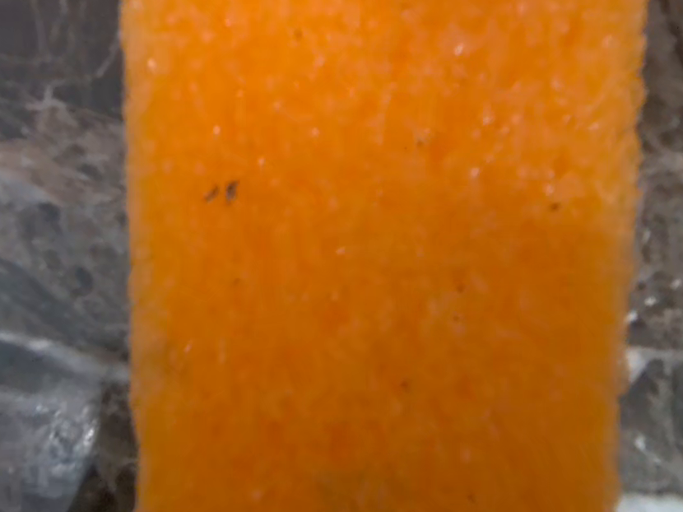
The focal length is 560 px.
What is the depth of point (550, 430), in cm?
7.7
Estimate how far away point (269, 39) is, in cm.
7.1
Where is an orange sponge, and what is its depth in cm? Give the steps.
Pixel: (384, 19)
Opposite edges: (132, 300), (626, 300)
Size in pixels = 626 − 132 = 494 px
True size ≈ 6.7 cm
Depth = focal length × true size ÷ size in pixels = 560 × 6.7 ÷ 494 = 7.6 cm
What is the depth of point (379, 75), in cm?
7.2
